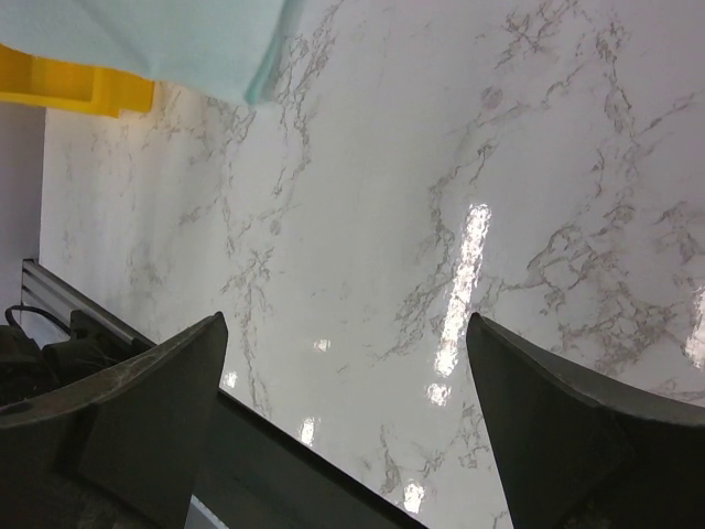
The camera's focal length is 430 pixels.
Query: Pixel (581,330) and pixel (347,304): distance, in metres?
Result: 0.156 m.
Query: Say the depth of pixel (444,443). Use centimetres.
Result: 28.1 cm.
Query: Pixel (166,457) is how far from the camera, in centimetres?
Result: 10.2 cm.
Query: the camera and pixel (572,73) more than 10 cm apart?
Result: Yep.
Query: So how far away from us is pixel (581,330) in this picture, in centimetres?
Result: 23.0 cm.
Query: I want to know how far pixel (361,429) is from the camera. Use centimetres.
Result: 32.0 cm.
